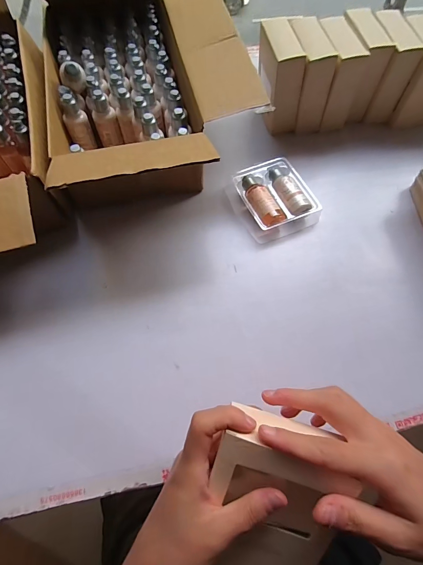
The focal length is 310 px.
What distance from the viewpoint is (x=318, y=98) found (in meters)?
0.421

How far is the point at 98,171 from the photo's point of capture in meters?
0.267

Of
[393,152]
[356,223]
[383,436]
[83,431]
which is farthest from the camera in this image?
[393,152]

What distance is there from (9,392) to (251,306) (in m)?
0.262

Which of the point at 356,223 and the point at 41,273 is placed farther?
the point at 356,223

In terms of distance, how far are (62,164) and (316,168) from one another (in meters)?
0.344

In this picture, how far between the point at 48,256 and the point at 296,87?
379 mm

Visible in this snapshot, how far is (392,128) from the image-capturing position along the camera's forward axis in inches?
18.87

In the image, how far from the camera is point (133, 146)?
0.303m

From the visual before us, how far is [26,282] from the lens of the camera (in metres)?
0.350

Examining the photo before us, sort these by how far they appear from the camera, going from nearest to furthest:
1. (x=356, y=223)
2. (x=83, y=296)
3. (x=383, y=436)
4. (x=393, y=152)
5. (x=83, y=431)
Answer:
(x=383, y=436)
(x=83, y=431)
(x=83, y=296)
(x=356, y=223)
(x=393, y=152)

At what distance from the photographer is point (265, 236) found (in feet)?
1.283

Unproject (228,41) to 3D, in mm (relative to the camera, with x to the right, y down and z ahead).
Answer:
(20, -288, 369)

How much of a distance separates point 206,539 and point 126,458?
0.118m

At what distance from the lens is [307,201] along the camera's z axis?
383mm

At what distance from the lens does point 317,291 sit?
1.154 feet

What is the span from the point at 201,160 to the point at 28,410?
291 mm

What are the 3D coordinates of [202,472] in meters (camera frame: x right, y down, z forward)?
(-0.006, 0.124, 0.202)

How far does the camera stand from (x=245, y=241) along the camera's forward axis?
0.385 metres

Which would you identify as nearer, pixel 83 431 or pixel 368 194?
pixel 83 431

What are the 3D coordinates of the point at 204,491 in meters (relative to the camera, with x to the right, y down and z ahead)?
(-0.005, 0.135, 0.200)

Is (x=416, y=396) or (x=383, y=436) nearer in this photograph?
(x=383, y=436)
